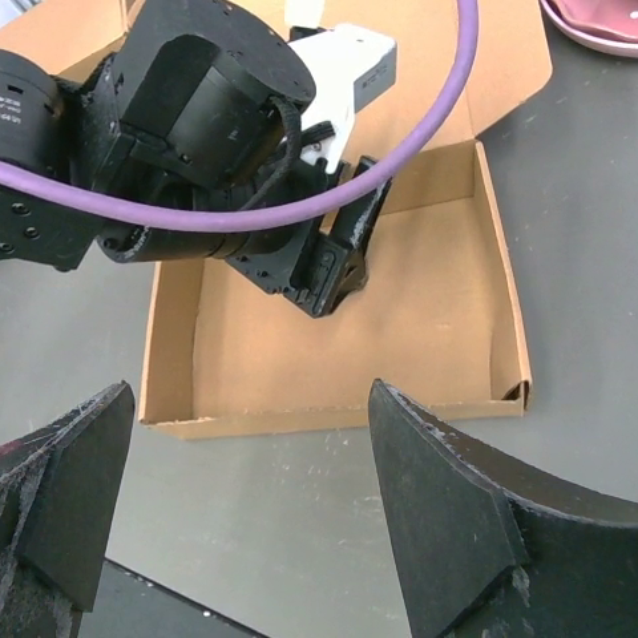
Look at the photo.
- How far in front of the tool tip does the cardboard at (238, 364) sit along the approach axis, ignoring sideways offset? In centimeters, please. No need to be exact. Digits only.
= 18
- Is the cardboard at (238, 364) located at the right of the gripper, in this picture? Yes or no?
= No
